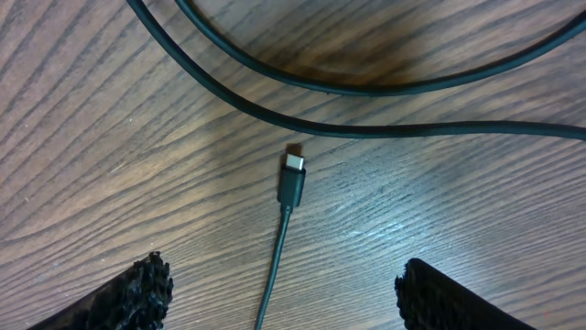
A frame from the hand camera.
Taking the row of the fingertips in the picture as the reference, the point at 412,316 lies below it.
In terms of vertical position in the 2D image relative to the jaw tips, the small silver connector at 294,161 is further up.
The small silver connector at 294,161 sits 5.9 centimetres from the gripper's fingertips.
